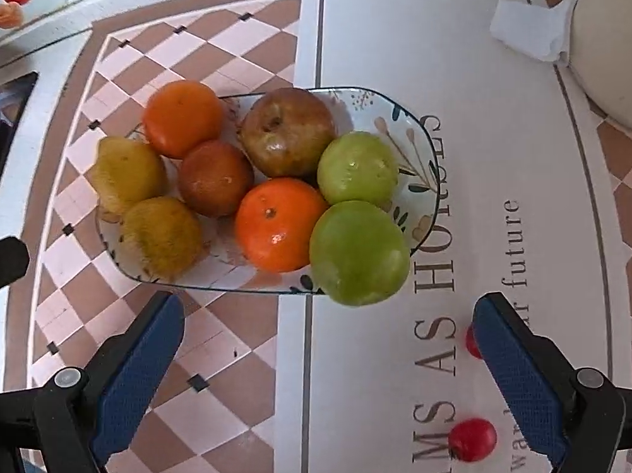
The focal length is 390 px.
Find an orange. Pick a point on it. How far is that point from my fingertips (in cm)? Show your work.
Where the fingertips would meet: at (331, 295), depth ≈ 12.9 cm
Orange: at (278, 214), depth ≈ 23.8 cm
Forward = object depth - fingertip depth = 23.8 - 12.9 = 10.9 cm
Right of the fingertips ≈ -3.1 cm
Down from the fingertips ≈ -2.1 cm
Straight-line distance = √(forward² + right² + down²) = √(10.9² + (-3.1)² + (-2.1)²) = 11.5 cm
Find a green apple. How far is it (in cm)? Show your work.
Pixel: (359, 254)
Edge pixels: (355, 200), (363, 305)
Size in pixels = √((363 - 355)² + (305 - 200)²) = 105 px
True size ≈ 5.9 cm
Distance = focal length × true size / size in pixels = 390 × 5.9 / 105 = 21.9 cm
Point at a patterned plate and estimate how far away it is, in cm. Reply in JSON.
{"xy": [359, 108], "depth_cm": 30.0}
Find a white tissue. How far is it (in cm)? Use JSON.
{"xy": [538, 32], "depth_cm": 31.5}
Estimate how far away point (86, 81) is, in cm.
40.7
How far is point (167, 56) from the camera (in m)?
0.392
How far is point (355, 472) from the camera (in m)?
0.217
